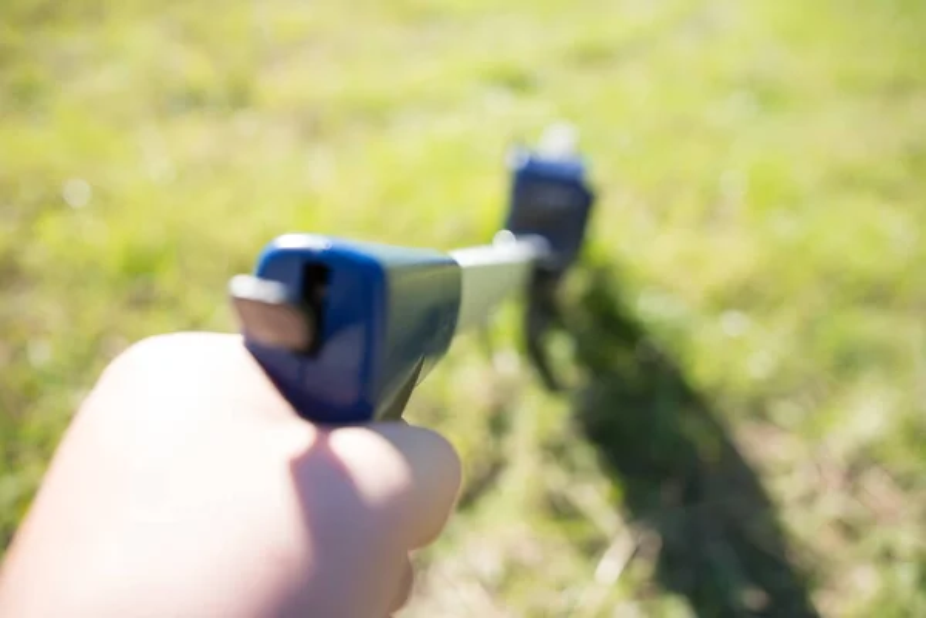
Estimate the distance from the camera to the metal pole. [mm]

599mm.

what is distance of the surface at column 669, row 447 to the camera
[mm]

670mm.

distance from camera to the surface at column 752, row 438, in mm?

681mm.

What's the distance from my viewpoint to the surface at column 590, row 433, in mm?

676mm.

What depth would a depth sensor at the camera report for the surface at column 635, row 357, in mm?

724mm.

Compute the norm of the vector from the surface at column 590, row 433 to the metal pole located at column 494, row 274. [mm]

127mm.

